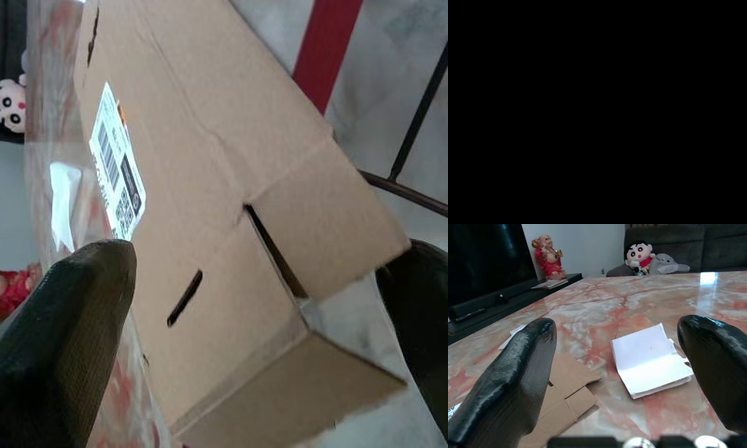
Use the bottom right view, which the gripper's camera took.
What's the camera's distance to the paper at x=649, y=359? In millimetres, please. 274 mm
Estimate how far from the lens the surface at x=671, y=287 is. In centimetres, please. 59.8 cm
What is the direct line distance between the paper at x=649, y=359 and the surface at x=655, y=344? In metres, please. 0.024 m
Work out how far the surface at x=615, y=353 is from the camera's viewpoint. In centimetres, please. 27.9 cm
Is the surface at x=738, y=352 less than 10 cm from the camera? yes
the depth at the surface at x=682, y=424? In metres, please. 0.193 m
